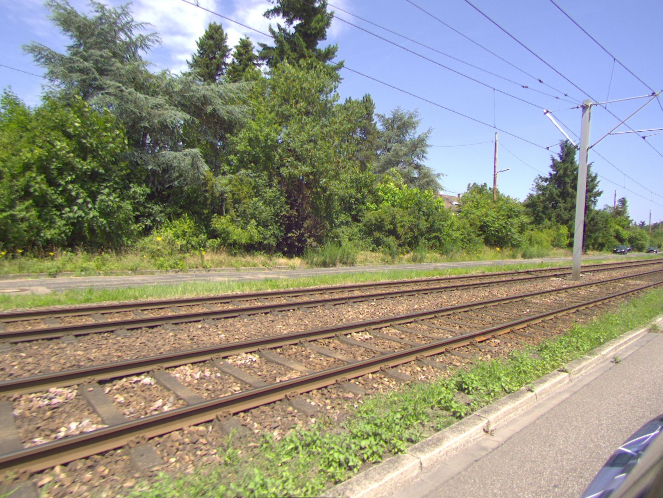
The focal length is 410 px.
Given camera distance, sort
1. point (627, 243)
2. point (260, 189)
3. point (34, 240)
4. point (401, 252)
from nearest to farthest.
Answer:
1. point (34, 240)
2. point (260, 189)
3. point (401, 252)
4. point (627, 243)

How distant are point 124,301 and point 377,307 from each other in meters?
5.34

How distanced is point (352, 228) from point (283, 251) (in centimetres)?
800

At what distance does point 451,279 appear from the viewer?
15.7m

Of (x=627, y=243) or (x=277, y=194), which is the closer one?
(x=277, y=194)

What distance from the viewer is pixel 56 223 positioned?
44.6ft

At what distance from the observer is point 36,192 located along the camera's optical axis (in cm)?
1315

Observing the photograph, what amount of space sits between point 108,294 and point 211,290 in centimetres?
231

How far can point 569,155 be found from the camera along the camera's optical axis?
59.1m

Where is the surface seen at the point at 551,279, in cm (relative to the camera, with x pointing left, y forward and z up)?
(-884, 1730, -120)

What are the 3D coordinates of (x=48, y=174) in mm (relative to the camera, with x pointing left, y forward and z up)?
(10100, 13962, 2572)

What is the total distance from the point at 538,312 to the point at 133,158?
16097mm

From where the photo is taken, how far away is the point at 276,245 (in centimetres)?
2098

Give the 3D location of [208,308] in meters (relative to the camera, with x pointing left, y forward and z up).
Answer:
(2.54, 8.32, -1.18)

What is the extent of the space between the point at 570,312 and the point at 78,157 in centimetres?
1619

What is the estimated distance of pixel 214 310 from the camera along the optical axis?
7.98 m

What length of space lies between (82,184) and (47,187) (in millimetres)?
1265

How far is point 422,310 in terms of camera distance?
29.8ft

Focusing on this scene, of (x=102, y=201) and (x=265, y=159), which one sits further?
(x=265, y=159)

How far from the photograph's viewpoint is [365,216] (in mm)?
27905

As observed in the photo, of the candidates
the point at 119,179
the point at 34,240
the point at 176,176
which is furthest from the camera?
the point at 176,176

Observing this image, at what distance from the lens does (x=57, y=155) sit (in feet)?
44.9
